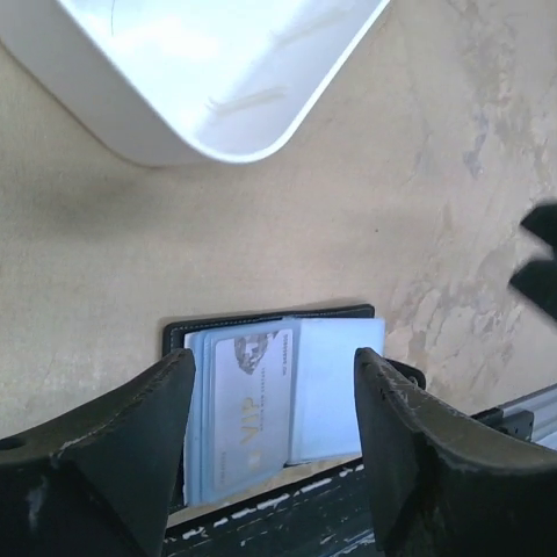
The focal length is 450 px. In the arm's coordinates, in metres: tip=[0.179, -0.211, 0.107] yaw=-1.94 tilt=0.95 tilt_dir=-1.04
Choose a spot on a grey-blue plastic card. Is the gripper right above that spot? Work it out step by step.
Grey-blue plastic card: at (250, 400)
Going straight down, the gripper lands at: (149, 311)
Offset right in the picture ≈ 0.050 m
Offset up in the picture ≈ -0.055 m
Picture right, in the arm's axes = (cos(yaw), sin(yaw)) = (cos(-1.94), sin(-1.94)) = (-0.361, -0.933)
Picture up, in the arm's axes = (-sin(yaw), cos(yaw)) = (0.933, -0.361)
Move = offset right × picture right + offset up × picture up = 0.050 × (-0.361, -0.933) + (-0.055) × (0.933, -0.361) = (-0.069, -0.027) m
New position = tip + move = (0.179, -0.211) + (-0.069, -0.027) = (0.110, -0.238) m
Length of the move = √((-0.069)² + (-0.027)²) = 0.074 m
Lined up (within 0.02 m)? 0.074 ≥ 0.02, so no
